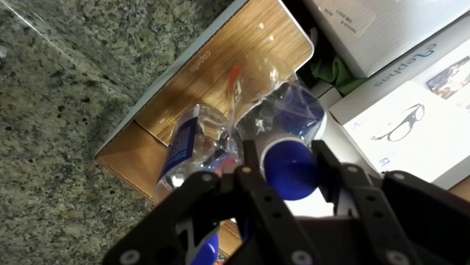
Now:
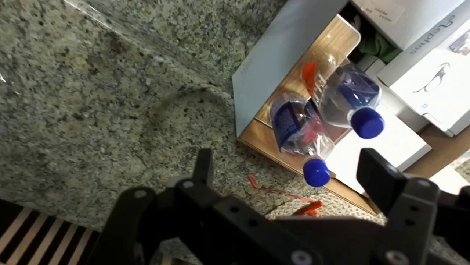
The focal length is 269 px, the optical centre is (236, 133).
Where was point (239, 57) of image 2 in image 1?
[166, 60]
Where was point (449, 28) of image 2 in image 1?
[429, 59]
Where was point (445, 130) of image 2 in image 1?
hidden
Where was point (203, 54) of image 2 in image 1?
[118, 45]
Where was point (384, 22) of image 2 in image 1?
[346, 32]
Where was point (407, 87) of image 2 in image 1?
[365, 130]
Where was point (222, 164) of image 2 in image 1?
[110, 198]
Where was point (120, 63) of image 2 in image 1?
out of view
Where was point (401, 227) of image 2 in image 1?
on the gripper
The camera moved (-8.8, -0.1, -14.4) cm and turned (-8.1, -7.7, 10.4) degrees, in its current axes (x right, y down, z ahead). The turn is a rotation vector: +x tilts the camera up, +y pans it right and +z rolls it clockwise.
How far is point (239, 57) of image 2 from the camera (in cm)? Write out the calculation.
Match in image 1: (166, 60)
Lens distortion: small
Without the rotation = (166, 60) rotated by (8.1, 7.7, -10.4) degrees = (185, 31)
Shift in x = 185 − 239 = -54 px
Pixels from centre = 185 − 236 = -51 px
Depth = (focal length × move right − pixels from centre × move ahead) / shift = (269 × (-8.8) − (-51) × (-14.4)) / (-54) = (-2367.2 − 734.4) / (-54) = -3101.6 / (-54) = 57.4 cm
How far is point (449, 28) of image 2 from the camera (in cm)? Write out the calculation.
Match in image 1: (429, 59)
Lens distortion: small
Without the rotation = (429, 59) rotated by (8.1, 7.7, -10.4) degrees = (481, -40)
Shift in y = -40 − 28 = -68 px
Pixels from centre = -40 − 133 = -173 px
Depth = (focal length × move down − pixels from centre × move ahead) / shift = (269 × (-0.1) − (-173) × (-14.4)) / (-68) = (-26.9 − 2491.2) / (-68) = -2518.1 / (-68) = 37.0 cm
